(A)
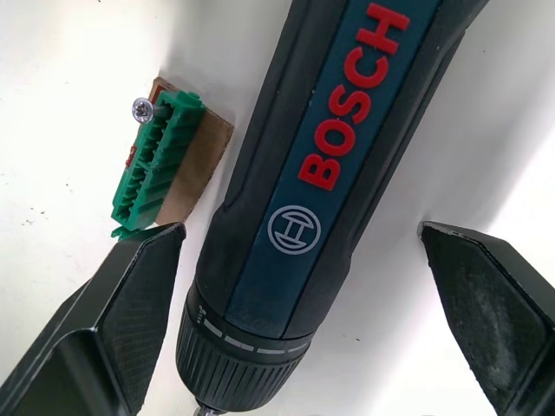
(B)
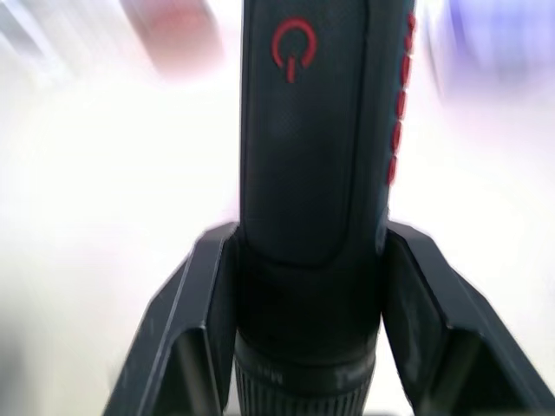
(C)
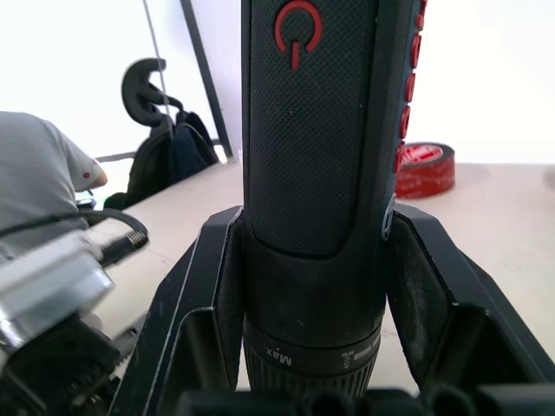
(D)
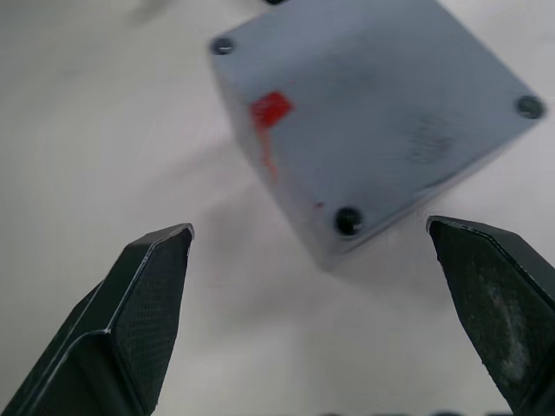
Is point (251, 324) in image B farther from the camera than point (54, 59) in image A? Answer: No
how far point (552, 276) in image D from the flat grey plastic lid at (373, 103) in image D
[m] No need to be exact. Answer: 0.06 m
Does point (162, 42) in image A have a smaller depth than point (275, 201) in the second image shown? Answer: No
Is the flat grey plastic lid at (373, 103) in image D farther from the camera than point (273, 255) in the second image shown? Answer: Yes
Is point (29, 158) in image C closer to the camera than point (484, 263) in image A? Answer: No
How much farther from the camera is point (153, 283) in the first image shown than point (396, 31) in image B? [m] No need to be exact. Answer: 0.02 m
